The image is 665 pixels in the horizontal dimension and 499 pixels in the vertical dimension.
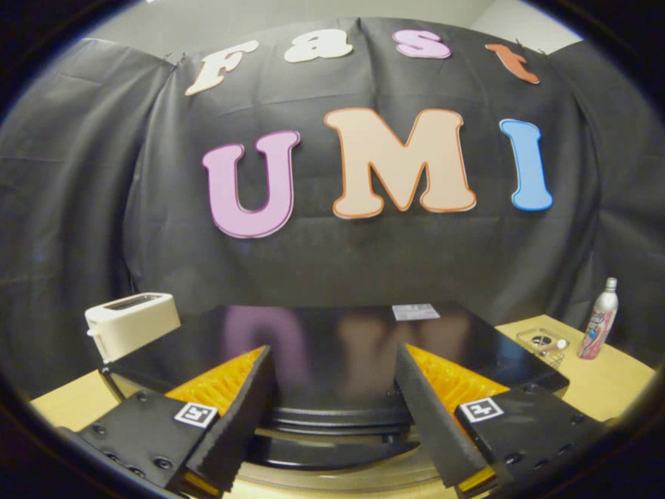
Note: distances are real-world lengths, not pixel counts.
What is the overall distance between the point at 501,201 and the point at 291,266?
1.832 feet

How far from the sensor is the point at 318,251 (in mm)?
578

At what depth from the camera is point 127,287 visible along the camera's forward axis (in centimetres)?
63.1

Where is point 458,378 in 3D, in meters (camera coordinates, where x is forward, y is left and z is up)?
(0.092, -0.060, -0.070)

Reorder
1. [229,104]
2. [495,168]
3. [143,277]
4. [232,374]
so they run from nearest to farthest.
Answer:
1. [232,374]
2. [495,168]
3. [229,104]
4. [143,277]

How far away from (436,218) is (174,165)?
0.772m

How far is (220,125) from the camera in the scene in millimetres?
596

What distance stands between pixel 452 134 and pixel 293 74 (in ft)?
1.642

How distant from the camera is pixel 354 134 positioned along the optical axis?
53.0cm

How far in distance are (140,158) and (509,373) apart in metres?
1.070

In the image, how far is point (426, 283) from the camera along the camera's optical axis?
1.816ft

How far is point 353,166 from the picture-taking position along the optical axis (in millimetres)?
538

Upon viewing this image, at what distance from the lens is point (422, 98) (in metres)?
0.506

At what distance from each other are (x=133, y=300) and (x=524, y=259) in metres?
0.999

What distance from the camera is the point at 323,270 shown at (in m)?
0.582

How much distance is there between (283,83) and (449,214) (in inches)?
24.49

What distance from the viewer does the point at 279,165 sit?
0.567 meters

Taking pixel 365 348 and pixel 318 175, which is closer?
pixel 365 348

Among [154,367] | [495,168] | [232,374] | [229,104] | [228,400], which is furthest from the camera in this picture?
[229,104]

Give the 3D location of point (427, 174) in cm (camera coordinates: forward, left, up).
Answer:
(52.2, -21.9, 20.1)

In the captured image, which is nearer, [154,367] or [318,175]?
[154,367]

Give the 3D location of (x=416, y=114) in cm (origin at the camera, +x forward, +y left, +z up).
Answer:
(51.2, -20.7, 39.2)

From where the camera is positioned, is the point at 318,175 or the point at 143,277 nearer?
the point at 318,175
